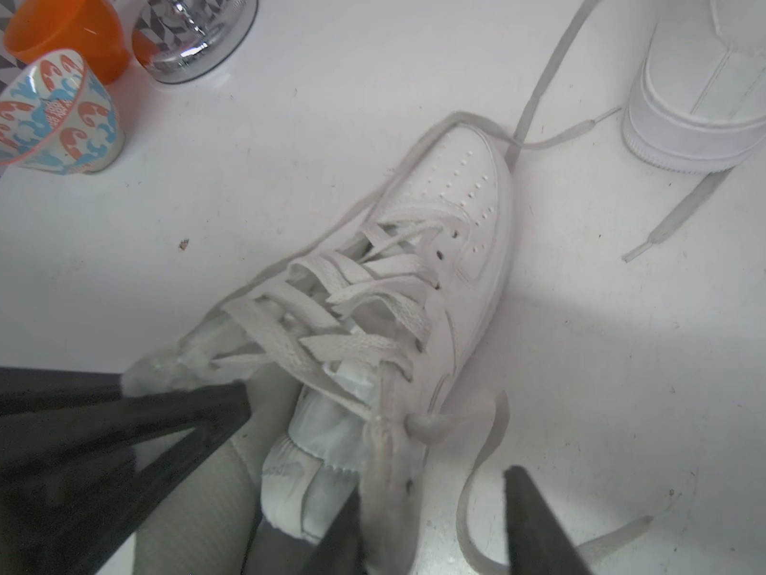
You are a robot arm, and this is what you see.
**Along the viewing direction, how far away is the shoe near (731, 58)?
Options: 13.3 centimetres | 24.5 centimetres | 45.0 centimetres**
13.3 centimetres

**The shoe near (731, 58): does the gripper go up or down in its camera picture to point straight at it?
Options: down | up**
up

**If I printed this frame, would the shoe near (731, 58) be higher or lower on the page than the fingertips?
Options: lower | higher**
higher

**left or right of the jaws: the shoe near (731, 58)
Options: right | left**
right

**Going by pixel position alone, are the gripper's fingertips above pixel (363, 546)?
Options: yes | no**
yes

